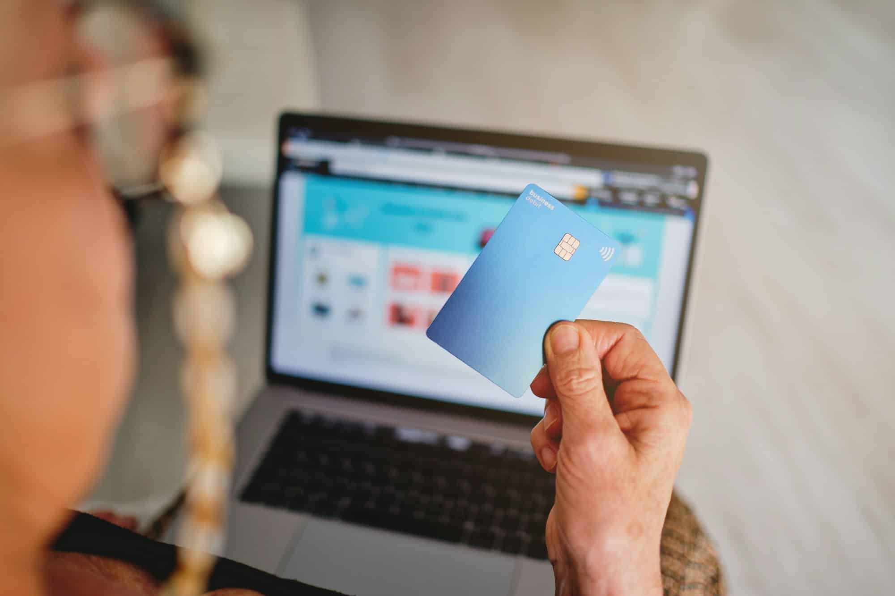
In real life, the laptop screen located at (x=428, y=236) is about 31.6 cm long.
The breadth of the blue debit card located at (x=522, y=288) is about 5.5 cm.
Measured along its longest side, the blue debit card located at (x=522, y=288) is about 9.0 cm.
The camera's distance to the blue debit card located at (x=522, y=288) comes out to 31.5 cm.
